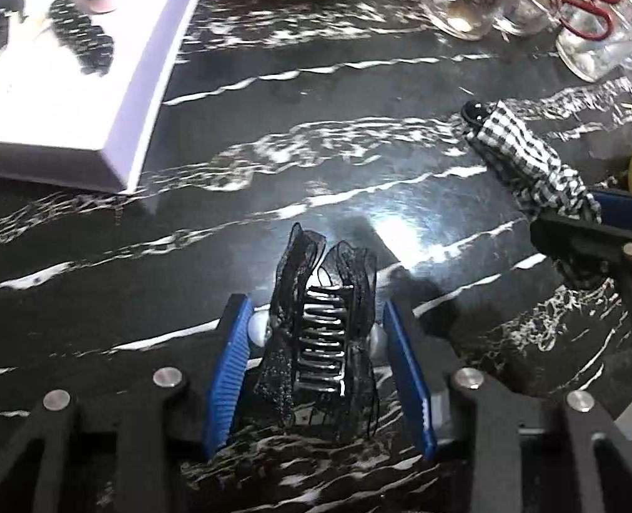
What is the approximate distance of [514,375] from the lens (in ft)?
0.778

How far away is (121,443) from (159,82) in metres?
0.246

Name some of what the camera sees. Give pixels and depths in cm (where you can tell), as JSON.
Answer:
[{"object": "desk", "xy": [268, 127], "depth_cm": 24.7}, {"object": "black-and-white gingham hair tie", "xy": [526, 156]}]

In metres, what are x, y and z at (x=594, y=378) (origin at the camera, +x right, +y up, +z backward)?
(0.228, -0.111, -0.246)

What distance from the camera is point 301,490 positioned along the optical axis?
0.669ft

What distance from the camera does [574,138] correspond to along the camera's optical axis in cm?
29.2

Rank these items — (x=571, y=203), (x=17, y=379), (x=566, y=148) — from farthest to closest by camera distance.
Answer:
(x=566, y=148), (x=17, y=379), (x=571, y=203)

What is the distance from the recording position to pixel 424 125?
0.266m

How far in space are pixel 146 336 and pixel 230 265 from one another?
67 mm

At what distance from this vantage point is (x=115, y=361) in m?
0.203

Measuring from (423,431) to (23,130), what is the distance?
12.07 inches

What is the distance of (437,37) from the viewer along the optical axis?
0.947ft

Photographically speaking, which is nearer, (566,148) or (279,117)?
(279,117)

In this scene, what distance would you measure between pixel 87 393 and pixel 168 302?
82 mm

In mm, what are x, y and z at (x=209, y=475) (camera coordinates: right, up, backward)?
(-63, -134, -198)

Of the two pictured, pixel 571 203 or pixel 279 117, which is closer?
pixel 571 203

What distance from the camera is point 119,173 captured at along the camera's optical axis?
0.201 meters

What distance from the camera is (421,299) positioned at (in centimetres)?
23.9
